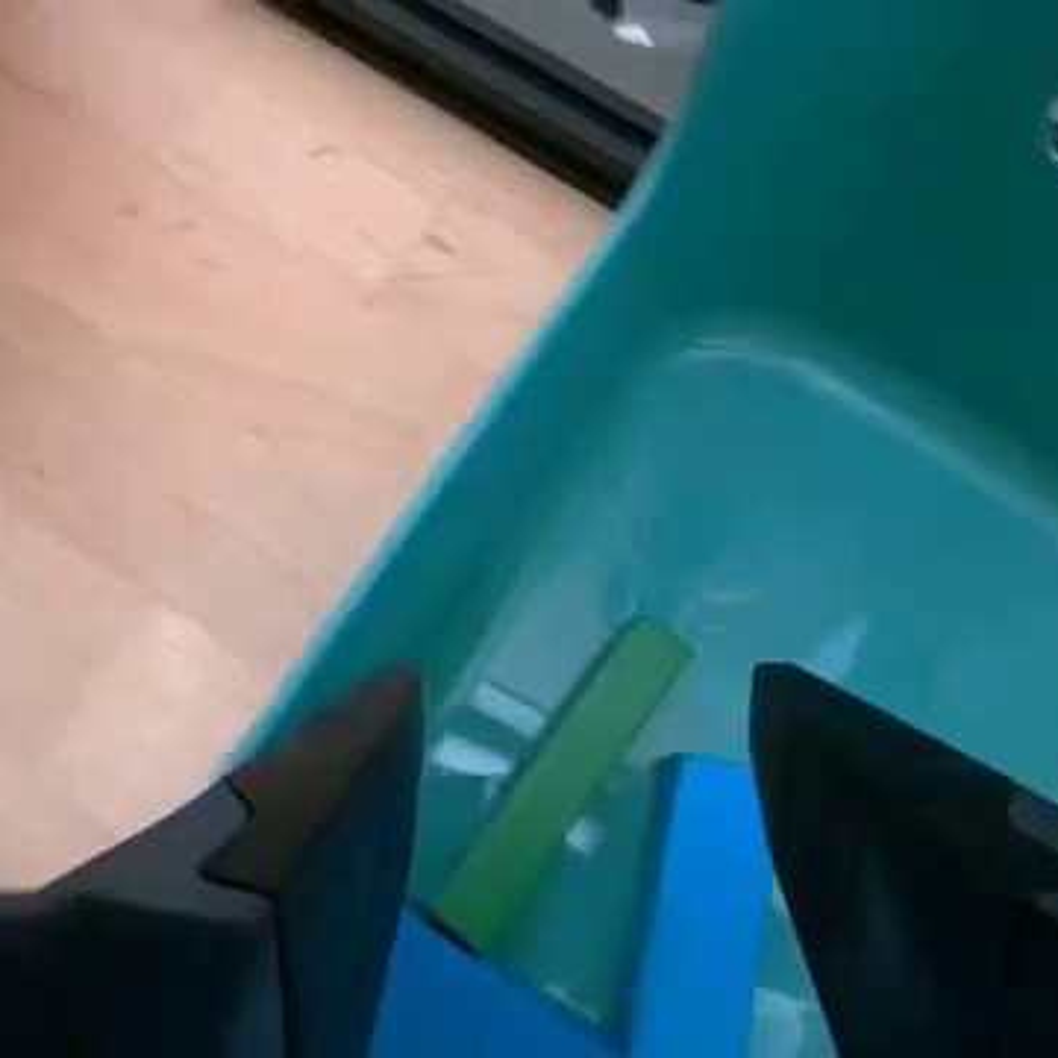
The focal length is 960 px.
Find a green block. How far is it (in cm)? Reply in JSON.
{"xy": [562, 780], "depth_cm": 20.7}
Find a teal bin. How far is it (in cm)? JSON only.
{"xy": [877, 383], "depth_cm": 25.2}
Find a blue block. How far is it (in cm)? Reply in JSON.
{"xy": [709, 880], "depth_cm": 19.4}
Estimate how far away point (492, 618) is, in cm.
22.7
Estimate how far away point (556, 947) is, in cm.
20.7
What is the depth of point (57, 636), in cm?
21.8
